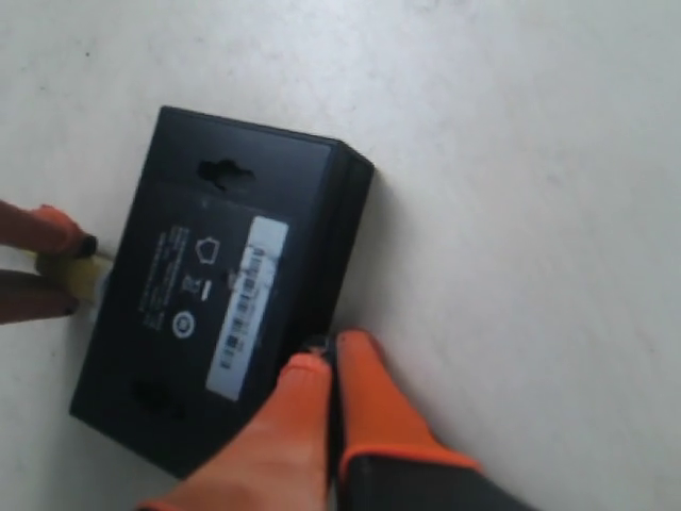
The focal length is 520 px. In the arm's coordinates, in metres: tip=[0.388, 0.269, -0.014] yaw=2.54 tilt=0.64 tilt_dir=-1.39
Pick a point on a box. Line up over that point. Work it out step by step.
Box: pixel (223, 298)
Spot straight below the gripper: (349, 368)
Gap right in the picture ≈ -0.018 m
Gap up in the picture ≈ 0.017 m
Picture right, in the arm's axes = (cos(yaw), sin(yaw)) = (cos(2.54), sin(2.54)) = (-0.824, 0.566)
Picture up, in the arm's axes = (-sin(yaw), cos(yaw)) = (-0.566, -0.824)
Move = gap right × picture right + gap up × picture up = -0.018 × (-0.824, 0.566) + 0.017 × (-0.566, -0.824) = (0.005, -0.024) m
Goal = tip + move = (0.388, 0.269) + (0.005, -0.024) = (0.393, 0.245) m
Distance to move = √(0.005² + (-0.024)²) = 0.025 m
Lined up before moving (within 0.02 m)? 0.025 ≥ 0.02, so no
